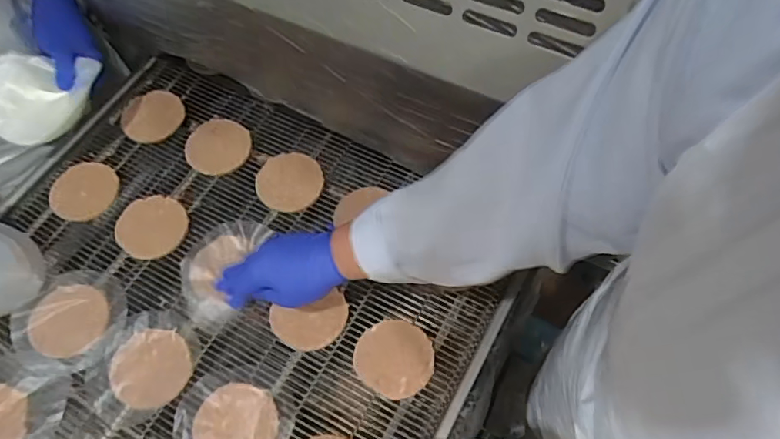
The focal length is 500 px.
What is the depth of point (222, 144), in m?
0.666
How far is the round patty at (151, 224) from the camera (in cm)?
62.4
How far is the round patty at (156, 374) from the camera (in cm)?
55.2
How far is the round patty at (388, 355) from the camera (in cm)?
54.6
